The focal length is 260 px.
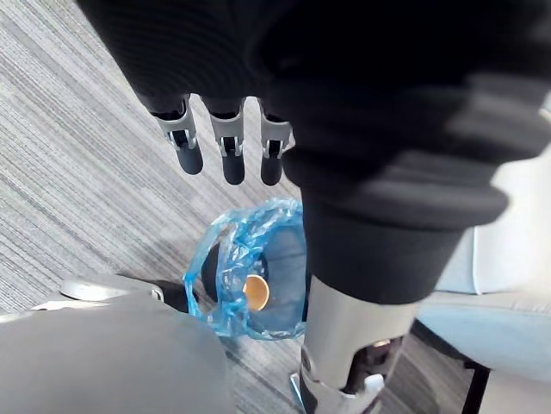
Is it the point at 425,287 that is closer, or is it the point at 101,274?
the point at 425,287

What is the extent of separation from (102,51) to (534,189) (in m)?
0.94

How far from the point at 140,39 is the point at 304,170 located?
0.05 metres

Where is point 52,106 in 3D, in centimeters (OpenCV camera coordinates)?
(-44.1, -20.8, 50.2)

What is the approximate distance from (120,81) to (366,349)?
681mm

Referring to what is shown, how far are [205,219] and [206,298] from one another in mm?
173

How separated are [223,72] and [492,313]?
67.9 centimetres

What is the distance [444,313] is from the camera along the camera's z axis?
0.62 meters

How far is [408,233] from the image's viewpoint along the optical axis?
6.1cm

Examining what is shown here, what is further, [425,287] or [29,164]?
[29,164]

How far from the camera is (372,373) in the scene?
89mm

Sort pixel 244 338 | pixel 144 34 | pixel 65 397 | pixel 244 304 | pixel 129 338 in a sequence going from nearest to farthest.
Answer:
1. pixel 144 34
2. pixel 65 397
3. pixel 129 338
4. pixel 244 304
5. pixel 244 338

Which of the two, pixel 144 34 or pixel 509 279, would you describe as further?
pixel 509 279

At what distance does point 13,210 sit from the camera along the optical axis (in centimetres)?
45.8

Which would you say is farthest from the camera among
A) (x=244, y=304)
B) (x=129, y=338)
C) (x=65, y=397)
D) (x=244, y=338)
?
(x=244, y=338)

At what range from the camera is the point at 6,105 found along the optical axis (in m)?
0.47

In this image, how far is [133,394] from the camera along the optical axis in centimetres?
14.5

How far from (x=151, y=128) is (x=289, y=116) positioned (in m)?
0.60

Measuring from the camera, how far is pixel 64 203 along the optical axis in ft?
1.61

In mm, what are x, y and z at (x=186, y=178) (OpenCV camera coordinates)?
(-215, -83, 586)

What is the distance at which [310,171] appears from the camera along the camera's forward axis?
6.3 centimetres

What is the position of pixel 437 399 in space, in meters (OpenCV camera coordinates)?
(0.481, 0.570, 0.808)

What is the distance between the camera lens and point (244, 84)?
73mm
